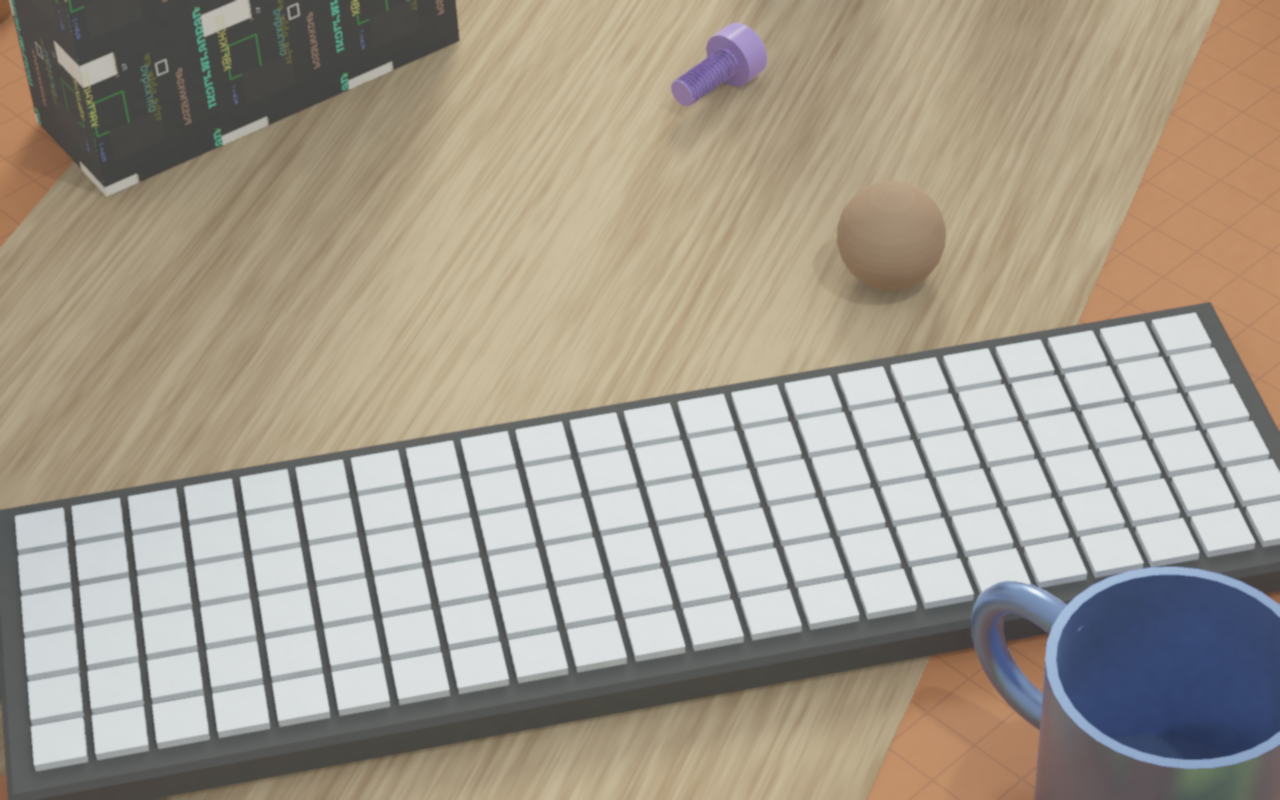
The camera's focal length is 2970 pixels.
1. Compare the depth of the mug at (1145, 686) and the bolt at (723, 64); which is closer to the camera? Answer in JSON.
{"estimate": "mug"}
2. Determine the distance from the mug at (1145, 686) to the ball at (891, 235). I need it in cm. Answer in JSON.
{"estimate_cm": 22.0}
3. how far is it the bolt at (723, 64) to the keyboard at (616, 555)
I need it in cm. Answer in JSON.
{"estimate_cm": 27.0}
